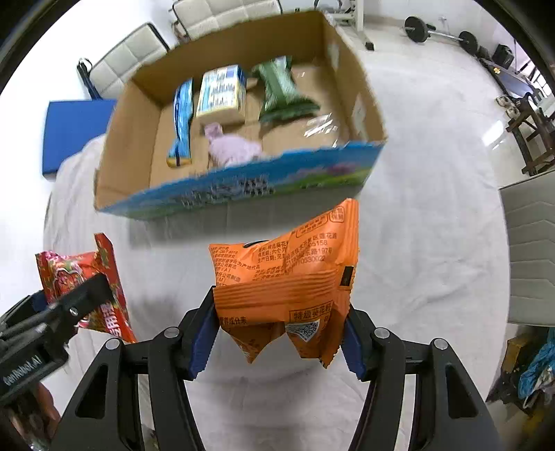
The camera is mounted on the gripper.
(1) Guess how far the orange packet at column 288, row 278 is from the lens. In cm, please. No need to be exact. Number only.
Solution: 8
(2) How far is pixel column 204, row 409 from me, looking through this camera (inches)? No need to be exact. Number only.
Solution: 9
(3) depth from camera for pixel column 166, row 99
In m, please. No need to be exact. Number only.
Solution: 0.32
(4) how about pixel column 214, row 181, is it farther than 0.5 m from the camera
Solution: No
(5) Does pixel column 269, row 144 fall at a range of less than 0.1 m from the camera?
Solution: No
